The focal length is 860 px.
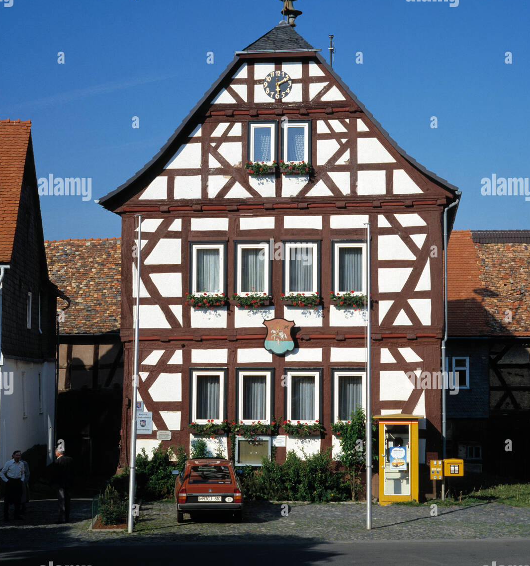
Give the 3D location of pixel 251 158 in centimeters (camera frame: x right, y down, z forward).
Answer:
(-38, -343, 2364)

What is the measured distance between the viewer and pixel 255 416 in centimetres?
2295

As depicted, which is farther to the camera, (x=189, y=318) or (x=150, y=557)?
(x=189, y=318)

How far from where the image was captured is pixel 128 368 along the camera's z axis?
77.5 feet

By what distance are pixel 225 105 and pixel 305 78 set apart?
233 centimetres

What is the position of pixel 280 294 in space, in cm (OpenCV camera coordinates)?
(42, 31, 2309)

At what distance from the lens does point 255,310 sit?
75.8ft

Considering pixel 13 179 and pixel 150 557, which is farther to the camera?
pixel 13 179

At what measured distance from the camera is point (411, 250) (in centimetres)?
2280

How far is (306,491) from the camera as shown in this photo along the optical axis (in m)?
21.7

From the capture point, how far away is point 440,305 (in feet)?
73.6

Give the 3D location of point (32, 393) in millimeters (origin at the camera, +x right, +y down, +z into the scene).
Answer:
(-7343, 3479, 27277)

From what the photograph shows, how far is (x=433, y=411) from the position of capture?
22.3 metres

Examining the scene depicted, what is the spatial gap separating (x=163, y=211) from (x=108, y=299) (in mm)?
10597

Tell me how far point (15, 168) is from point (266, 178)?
7608 mm

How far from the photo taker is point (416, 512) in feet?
65.7

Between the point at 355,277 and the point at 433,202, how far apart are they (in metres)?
2.88

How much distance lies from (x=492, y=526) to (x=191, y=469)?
266 inches

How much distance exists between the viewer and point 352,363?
22706 millimetres

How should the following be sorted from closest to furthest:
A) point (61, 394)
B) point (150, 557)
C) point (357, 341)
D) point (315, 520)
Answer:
point (150, 557) → point (315, 520) → point (357, 341) → point (61, 394)

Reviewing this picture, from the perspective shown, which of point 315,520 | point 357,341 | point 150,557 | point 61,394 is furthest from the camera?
point 61,394

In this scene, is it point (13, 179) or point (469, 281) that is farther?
point (469, 281)

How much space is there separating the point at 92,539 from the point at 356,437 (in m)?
7.84
